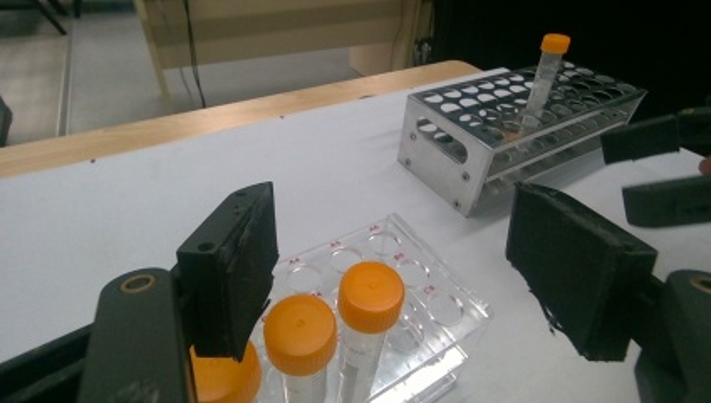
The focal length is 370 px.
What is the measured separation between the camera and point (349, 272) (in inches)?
4.62

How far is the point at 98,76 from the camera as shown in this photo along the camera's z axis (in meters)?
2.136

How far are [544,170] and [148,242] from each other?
358mm

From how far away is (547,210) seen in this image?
3.44 inches

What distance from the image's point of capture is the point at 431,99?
0.333 m

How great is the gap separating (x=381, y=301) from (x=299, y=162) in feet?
0.911

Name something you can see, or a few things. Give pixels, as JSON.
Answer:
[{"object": "clear acrylic rack", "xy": [420, 291]}]

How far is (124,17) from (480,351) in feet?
12.578

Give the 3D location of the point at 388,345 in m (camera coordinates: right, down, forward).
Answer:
(0.014, 0.061, 0.155)

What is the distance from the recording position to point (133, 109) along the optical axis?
1855mm

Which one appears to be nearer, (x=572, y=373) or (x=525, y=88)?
(x=572, y=373)

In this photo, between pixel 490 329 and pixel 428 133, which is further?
pixel 428 133

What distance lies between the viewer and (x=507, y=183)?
0.330 metres

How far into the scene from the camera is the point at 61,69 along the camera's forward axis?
2189mm

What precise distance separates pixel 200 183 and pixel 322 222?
0.124 m

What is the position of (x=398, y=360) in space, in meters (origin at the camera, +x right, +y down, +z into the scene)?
(0.018, 0.066, 0.150)

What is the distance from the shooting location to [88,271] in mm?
256

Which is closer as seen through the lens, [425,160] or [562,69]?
[425,160]
